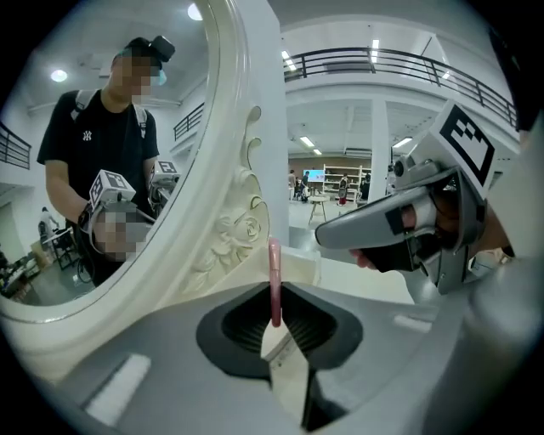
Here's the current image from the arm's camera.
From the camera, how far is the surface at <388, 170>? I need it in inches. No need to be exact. 58 in
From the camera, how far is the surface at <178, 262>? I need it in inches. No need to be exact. 5 in
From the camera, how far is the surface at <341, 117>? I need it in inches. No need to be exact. 89 in
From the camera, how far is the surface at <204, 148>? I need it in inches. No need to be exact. 6 in
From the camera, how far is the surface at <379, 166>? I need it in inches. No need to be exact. 60 in
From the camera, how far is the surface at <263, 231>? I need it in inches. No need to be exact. 11 in
